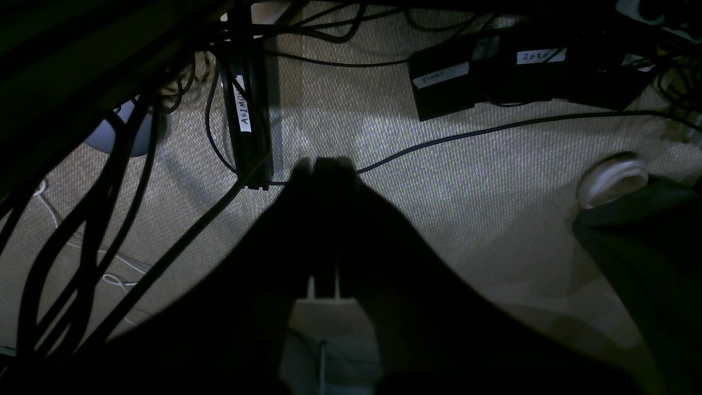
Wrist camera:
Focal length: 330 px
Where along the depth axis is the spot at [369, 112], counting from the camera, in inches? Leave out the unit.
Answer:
22.3
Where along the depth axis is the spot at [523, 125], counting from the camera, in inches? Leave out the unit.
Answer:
22.2
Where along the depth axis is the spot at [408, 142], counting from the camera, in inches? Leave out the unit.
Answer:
23.6
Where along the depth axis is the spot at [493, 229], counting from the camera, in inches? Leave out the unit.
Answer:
27.7
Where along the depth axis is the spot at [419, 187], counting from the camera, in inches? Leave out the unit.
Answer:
25.4
